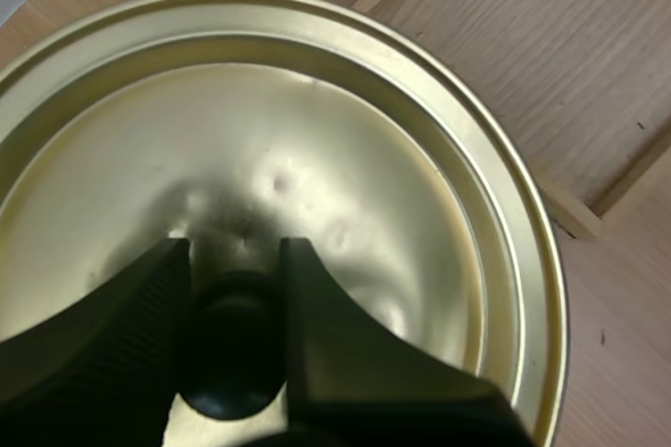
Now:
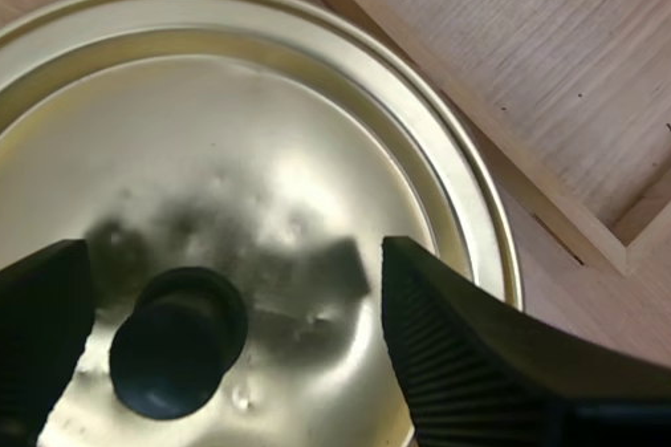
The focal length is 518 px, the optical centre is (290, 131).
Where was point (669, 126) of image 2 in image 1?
[639, 125]
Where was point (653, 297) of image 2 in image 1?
[637, 265]
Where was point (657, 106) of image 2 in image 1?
[628, 109]
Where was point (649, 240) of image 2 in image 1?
[618, 213]
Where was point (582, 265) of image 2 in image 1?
[573, 239]
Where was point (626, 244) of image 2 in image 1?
[600, 217]
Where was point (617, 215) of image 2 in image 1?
[599, 195]
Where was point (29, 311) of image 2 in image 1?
on the gripper
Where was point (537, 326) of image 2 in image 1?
on the gripper
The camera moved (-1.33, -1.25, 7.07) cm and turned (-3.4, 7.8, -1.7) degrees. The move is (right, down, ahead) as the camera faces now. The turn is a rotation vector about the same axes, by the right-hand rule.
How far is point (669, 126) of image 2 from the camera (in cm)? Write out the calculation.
In image 1: (639, 125)
Lens distortion: small
Without the rotation = (639, 125) rotated by (3.4, -7.8, 1.7) degrees = (546, 104)
Parallax in x = 546 − 669 = -123 px
Pixels from centre = 546 − 290 = 256 px
Depth = (focal length × move right − pixels from centre × move ahead) / parallax = (518 × (-1.33) − 256 × 7.07) / (-123) = (-688.94 − 1809.92) / (-123) = -2498.86 / (-123) = 20.3 cm
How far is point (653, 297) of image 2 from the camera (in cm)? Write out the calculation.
In image 1: (637, 265)
Lens distortion: small
Without the rotation = (637, 265) rotated by (3.4, -7.8, 1.7) degrees = (536, 232)
Parallax in x = 536 − 653 = -117 px
Pixels from centre = 536 − 290 = 246 px
Depth = (focal length × move right − pixels from centre × move ahead) / parallax = (518 × (-1.33) − 246 × 7.07) / (-117) = (-688.94 − 1739.22) / (-117) = -2428.16 / (-117) = 20.8 cm
